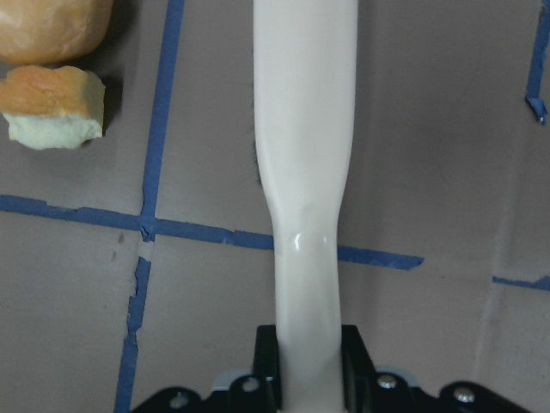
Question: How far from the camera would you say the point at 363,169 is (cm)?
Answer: 26.7

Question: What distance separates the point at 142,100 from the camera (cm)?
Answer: 25.3

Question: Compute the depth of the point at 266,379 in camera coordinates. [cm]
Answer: 11.8

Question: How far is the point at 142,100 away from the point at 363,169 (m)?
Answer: 0.150

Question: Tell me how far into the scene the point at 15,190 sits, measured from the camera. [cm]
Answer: 24.9

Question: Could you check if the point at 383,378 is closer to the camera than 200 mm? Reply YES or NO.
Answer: YES.

